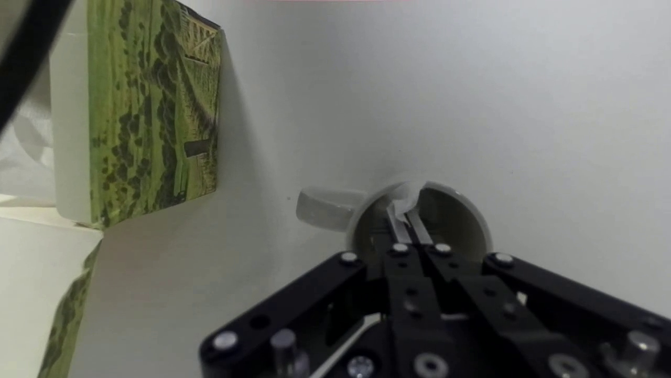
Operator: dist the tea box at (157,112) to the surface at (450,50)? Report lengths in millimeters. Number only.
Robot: 201
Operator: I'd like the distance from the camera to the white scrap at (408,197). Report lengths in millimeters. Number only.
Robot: 170
